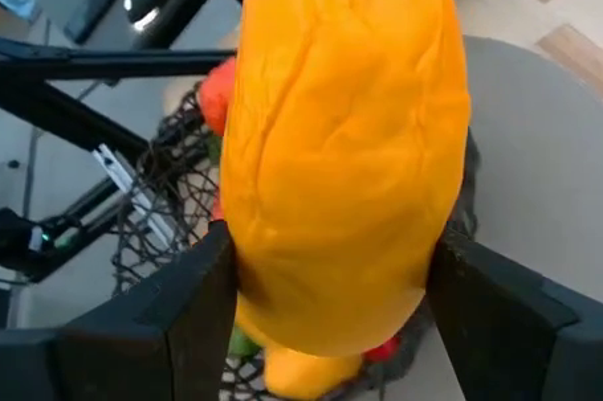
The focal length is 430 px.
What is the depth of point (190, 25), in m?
0.696
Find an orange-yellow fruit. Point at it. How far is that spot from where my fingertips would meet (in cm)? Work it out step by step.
Where the fingertips would meet: at (334, 238), depth ≈ 10.9 cm
Orange-yellow fruit: at (337, 123), depth ≈ 8.0 cm
Ahead = object depth - fingertip depth = 8.0 - 10.9 = -2.9 cm
Right of the fingertips ≈ -0.2 cm
Down from the fingertips ≈ -2.6 cm
Distance = sqrt(ahead^2 + right^2 + down^2) = sqrt((-2.9)^2 + (-0.2)^2 + (-2.6)^2) = 3.9 cm
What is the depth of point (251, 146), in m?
0.086
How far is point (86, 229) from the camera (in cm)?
60.0
